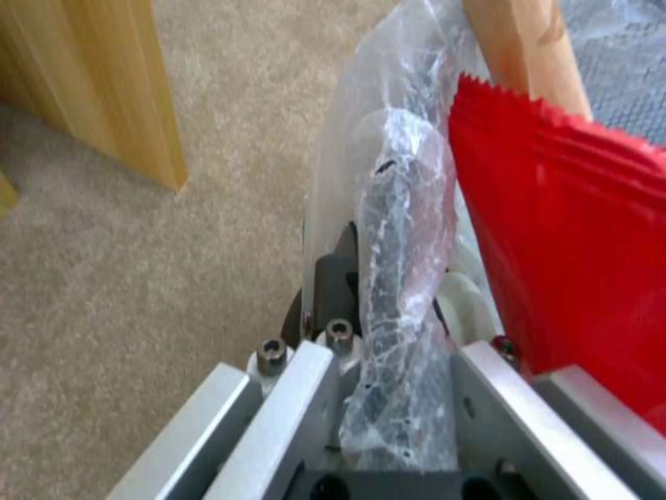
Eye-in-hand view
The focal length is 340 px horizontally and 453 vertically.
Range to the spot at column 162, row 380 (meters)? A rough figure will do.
about 0.35 m
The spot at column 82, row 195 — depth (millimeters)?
about 424 mm
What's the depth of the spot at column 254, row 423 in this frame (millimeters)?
about 70 mm
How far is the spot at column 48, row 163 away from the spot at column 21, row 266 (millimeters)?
about 116 mm
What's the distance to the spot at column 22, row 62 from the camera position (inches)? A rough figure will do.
about 16 in
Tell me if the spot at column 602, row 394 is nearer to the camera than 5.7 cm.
no
